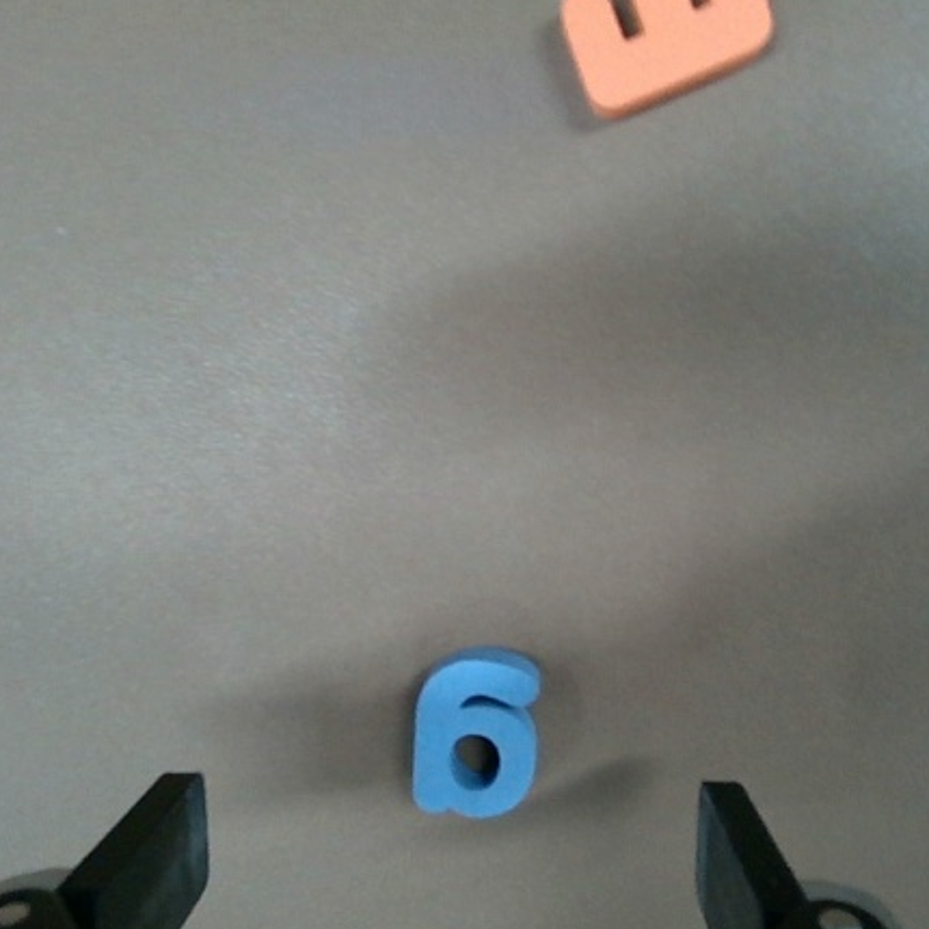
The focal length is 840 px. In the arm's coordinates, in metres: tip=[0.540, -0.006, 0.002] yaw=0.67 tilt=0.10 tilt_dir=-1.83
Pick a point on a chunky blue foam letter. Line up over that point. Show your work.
Chunky blue foam letter: pixel (478, 694)
Spot straight below the gripper: (453, 818)
Error right in the image ≈ 0.006 m
Error up in the image ≈ 0.026 m
Image right, in the arm's axes = (cos(yaw), sin(yaw)) = (cos(0.67), sin(0.67)) = (0.784, 0.621)
Image up, in the arm's axes = (-sin(yaw), cos(yaw)) = (-0.621, 0.784)
Move = error right · image right + error up · image up = 0.006 · (0.784, 0.621) + 0.026 · (-0.621, 0.784) = (-0.011, 0.024) m
Target = tip + move = (0.540, -0.006) + (-0.011, 0.024) = (0.529, 0.018) m
Length of the move = √((-0.011)² + 0.024²) = 0.026 m
Lined up already (within 0.02 m)? 0.026 ≥ 0.02, so no
